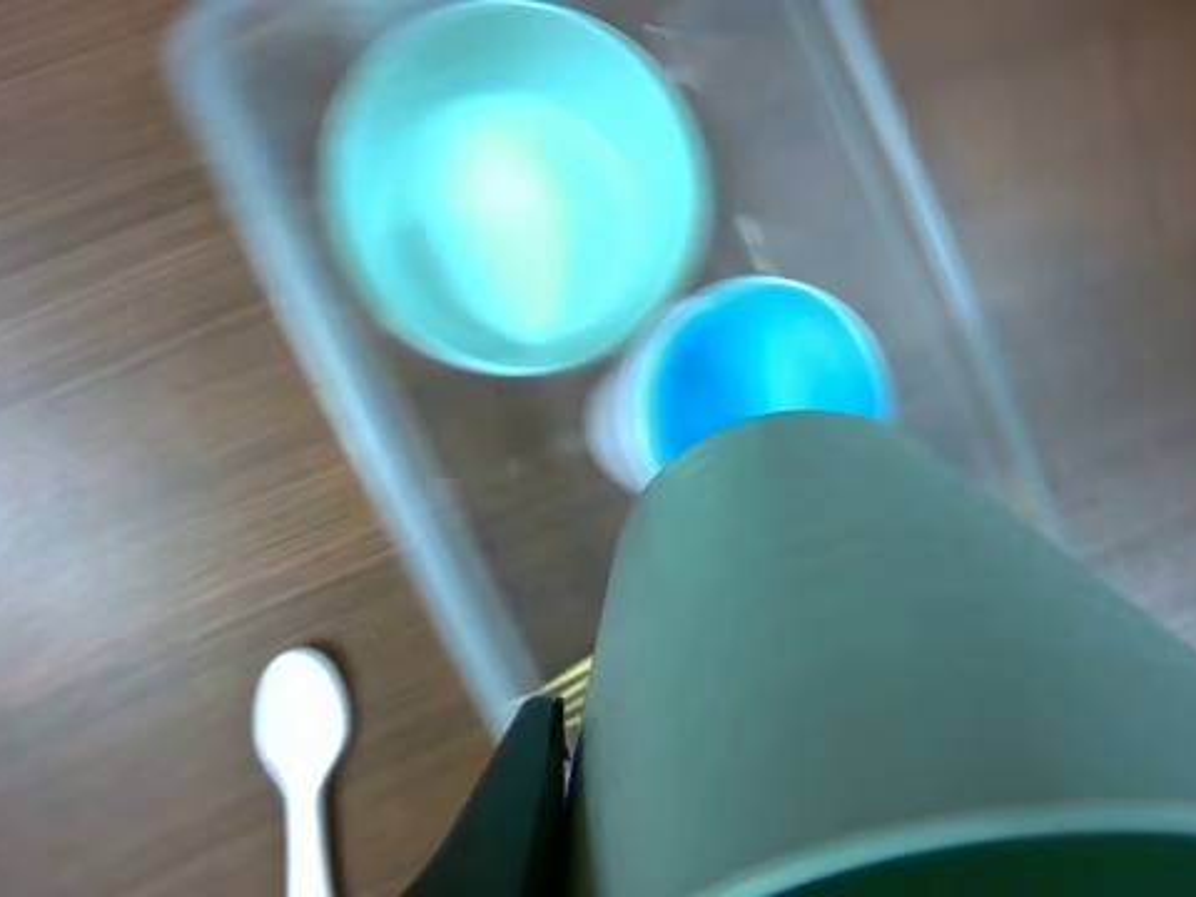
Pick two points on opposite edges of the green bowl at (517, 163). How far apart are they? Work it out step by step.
True size ≈ 12.4 cm
Opposite edges: (354, 282), (669, 85)
Apparent size = √((669 − 354)² + (282 − 85)²) = 372 px
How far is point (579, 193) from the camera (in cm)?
31.1
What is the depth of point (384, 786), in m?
0.32
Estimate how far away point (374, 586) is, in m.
0.32
